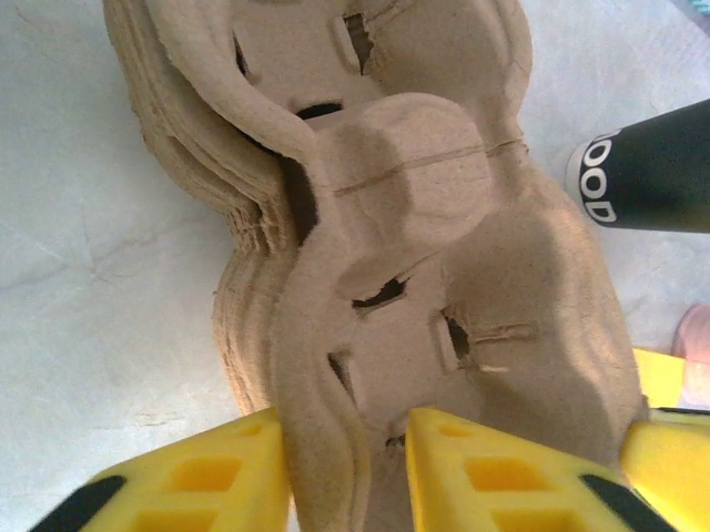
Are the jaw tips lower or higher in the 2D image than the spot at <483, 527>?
higher

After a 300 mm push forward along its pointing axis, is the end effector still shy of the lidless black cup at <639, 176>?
no

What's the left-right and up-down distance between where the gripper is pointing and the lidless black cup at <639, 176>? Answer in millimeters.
right 174, up 8

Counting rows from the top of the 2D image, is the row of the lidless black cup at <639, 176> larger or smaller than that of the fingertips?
smaller

